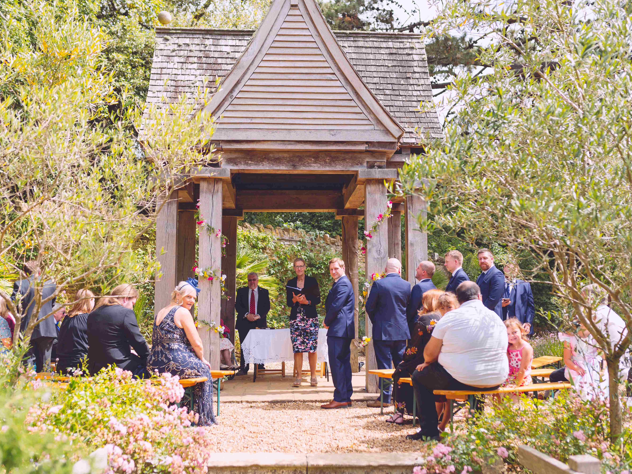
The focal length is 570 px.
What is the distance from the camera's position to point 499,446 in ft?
12.5

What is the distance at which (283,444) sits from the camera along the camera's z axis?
5.00 meters

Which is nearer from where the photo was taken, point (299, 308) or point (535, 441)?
point (535, 441)

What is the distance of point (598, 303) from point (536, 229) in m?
0.71

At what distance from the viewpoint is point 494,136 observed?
145 inches

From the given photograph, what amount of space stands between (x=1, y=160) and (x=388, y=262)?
429 centimetres

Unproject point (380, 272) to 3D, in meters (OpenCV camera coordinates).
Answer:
(0.82, 0.45, 7.31)

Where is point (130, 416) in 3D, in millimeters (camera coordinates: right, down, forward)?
(-1212, 1171, 3733)

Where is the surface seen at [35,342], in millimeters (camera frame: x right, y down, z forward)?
(-3307, 1247, 6694)

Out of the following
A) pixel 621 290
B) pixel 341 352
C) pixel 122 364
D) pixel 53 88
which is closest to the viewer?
pixel 621 290

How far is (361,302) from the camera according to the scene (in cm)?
803

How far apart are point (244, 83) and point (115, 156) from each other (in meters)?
3.15

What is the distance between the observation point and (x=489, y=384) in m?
4.73

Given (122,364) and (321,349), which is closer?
(122,364)

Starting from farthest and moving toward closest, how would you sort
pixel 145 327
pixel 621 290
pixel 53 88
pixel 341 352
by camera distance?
pixel 145 327, pixel 341 352, pixel 53 88, pixel 621 290

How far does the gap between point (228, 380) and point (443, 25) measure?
6545 mm

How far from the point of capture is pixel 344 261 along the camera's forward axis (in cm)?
1015

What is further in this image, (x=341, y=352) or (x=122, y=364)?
(x=341, y=352)

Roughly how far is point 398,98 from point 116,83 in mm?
6389

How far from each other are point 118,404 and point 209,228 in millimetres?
3528

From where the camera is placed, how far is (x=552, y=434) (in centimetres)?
361

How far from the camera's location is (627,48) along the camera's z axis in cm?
338

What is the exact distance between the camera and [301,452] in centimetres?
454
